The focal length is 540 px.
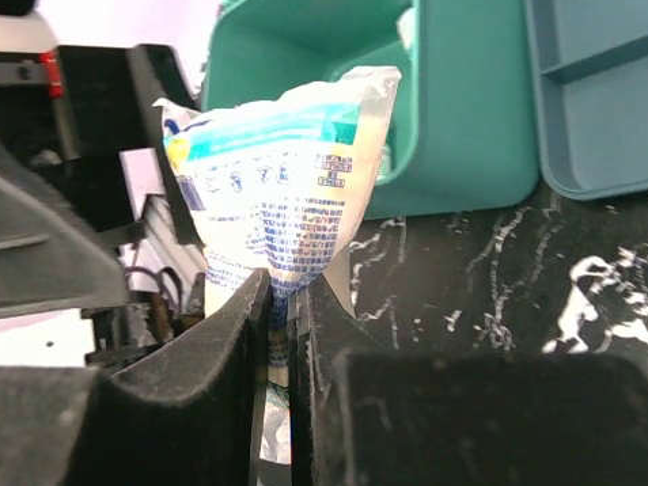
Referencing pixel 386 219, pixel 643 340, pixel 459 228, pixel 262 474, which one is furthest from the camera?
pixel 262 474

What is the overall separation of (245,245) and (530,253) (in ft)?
0.767

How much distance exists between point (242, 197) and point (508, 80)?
21.9 cm

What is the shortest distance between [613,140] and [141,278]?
0.669 m

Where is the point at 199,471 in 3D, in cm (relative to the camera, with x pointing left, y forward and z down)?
(1.4, 6.1, 2.6)

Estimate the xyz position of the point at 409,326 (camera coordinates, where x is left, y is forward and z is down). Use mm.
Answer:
(-63, 399, 61)

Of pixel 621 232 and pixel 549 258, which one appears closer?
pixel 621 232

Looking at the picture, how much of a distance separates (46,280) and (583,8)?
1.048 feet

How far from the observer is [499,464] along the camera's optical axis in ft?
0.099

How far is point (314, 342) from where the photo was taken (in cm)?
9.0

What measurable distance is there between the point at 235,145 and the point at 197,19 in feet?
2.079

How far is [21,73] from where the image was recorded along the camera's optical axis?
218mm

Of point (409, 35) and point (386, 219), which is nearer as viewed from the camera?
point (409, 35)

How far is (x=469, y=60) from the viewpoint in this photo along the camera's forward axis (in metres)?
0.276

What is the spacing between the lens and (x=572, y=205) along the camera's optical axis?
1.022 ft

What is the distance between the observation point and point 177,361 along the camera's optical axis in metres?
0.080

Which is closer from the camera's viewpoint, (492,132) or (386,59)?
(492,132)

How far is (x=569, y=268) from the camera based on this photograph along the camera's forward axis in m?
0.311

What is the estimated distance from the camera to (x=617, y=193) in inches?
10.52

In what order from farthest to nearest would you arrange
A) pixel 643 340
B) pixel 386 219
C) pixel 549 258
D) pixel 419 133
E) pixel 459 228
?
1. pixel 386 219
2. pixel 459 228
3. pixel 549 258
4. pixel 643 340
5. pixel 419 133

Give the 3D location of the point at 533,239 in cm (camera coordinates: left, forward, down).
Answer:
(-12.8, 32.9, -0.2)

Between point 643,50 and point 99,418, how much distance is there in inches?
12.75

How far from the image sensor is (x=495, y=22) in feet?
0.970
